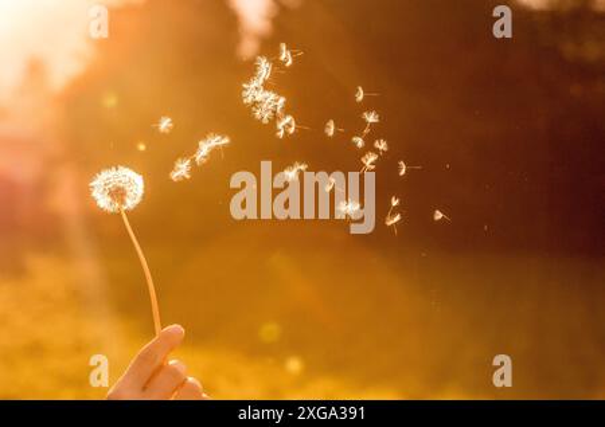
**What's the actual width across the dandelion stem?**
0.004 m

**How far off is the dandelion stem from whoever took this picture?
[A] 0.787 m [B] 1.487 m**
A

